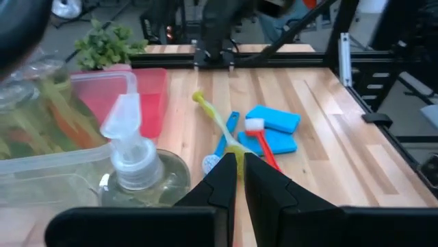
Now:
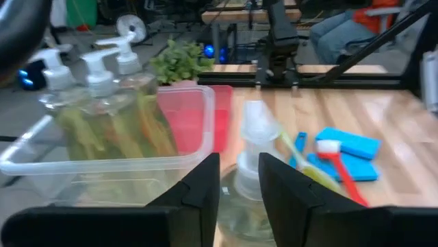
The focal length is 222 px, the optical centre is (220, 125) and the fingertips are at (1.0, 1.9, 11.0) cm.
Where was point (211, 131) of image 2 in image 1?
[136, 117]
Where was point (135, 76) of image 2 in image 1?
[38, 65]
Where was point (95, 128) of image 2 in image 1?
out of view
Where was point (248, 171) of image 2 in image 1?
[123, 165]
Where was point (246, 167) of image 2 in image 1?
[121, 161]
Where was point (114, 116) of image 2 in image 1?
[12, 110]
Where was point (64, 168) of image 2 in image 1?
out of view
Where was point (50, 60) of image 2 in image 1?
out of view
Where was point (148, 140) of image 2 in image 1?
[65, 132]
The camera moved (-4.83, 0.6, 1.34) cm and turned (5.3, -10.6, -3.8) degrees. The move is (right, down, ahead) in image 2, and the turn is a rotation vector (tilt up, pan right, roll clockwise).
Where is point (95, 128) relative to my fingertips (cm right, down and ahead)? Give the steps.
In image 1: out of view, so can't triangulate
Depth by eye ≈ 24.9 cm
Right of the camera = (x − centre x) × depth / focal length = (95 − 220) × 24.9 / 222 = -14.0 cm
Down from the camera = (y − centre y) × depth / focal length = (128 − 125) × 24.9 / 222 = 0.3 cm
From the fingertips = (right, down, depth) − fingertips = (-14.0, 0.3, 24.9) − (1.0, 1.9, 11.0) = (-15.0, -1.6, 13.9) cm
Between the fingers? no
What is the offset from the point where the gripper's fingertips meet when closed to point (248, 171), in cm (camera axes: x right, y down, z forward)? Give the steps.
In image 1: (123, 165)
Lens distortion: small
Corrected for the turn = (123, 165) rotated by (-5.3, 10.6, 3.8) degrees = (164, 179)
Parallax in x = 164 − 248 = -84 px
Pixels from centre = 164 − 220 = -56 px
Depth = (focal length × move right − pixels from centre × move ahead) / parallax = (222 × (-4.83) − (-56) × 1.34) / (-84) = (-1072.26 − (-75.04)) / (-84) = -997.22 / (-84) = 11.9 cm
Right of the camera = (x − centre x) × depth / focal length = (248 − 220) × 11.9 / 222 = 1.5 cm
Down from the camera = (y − centre y) × depth / focal length = (171 − 125) × 11.9 / 222 = 2.5 cm
From the fingertips = (right, down, depth) − fingertips = (1.5, 2.5, 11.9) − (1.0, 1.9, 11.0) = (0.5, 0.6, 0.9) cm
Between the fingers? maybe
